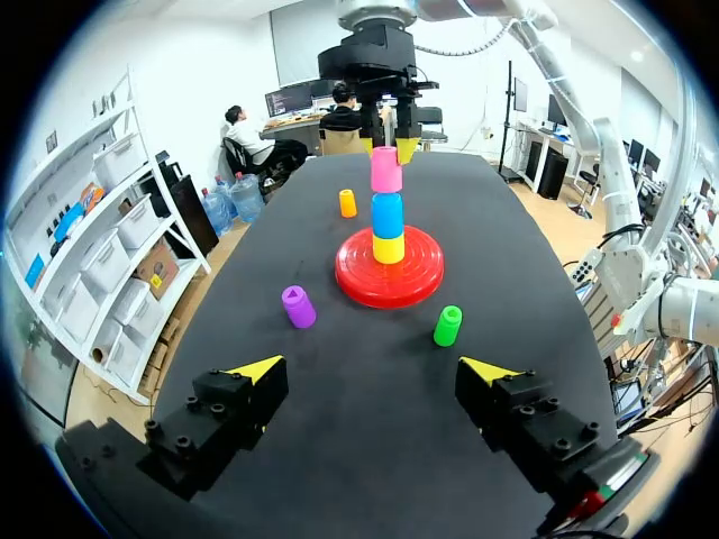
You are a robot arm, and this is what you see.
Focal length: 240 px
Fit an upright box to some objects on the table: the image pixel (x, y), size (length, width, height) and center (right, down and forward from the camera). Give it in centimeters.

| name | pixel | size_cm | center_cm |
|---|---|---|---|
| green plastic cup | [449, 320] | [2.7, 2.4, 5.1] | [10.1, 7.0, 25.5] |
| purple plastic cup | [298, 307] | [3.6, 3.1, 4.9] | [-7.7, 5.2, 30.3] |

